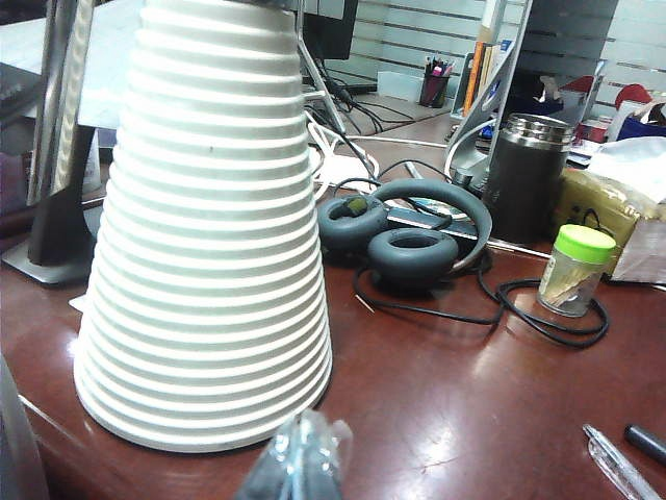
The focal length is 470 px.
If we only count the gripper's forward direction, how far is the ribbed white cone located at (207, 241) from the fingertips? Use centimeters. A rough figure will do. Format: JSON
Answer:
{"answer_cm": 14}
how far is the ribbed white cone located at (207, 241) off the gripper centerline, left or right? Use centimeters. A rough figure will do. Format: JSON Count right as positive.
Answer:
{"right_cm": -6}
